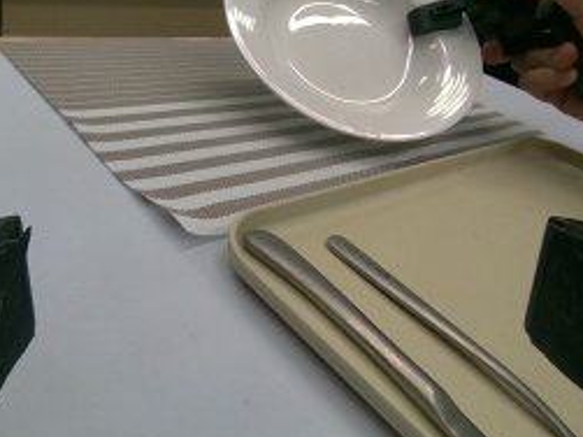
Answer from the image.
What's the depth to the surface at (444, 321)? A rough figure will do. 23 centimeters
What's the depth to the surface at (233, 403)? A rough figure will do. 17 centimeters
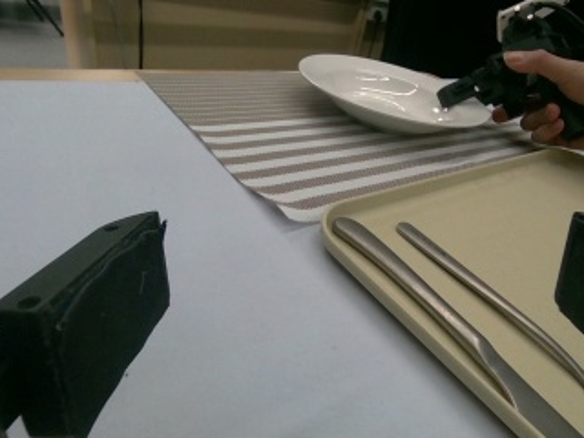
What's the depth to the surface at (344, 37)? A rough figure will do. 192 centimeters
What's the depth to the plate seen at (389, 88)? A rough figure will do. 50 centimeters
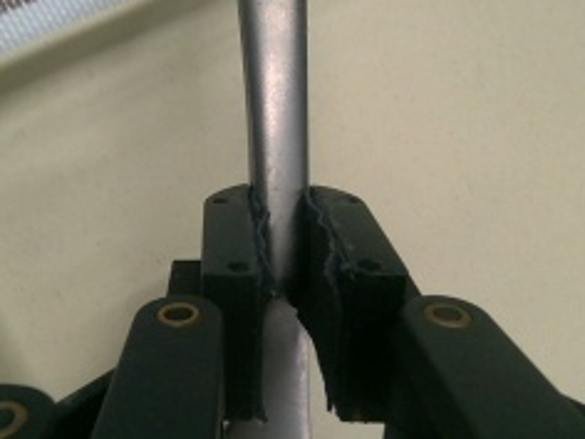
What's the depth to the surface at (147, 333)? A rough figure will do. 7 centimeters
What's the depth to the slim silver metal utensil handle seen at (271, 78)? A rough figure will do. 9 centimeters
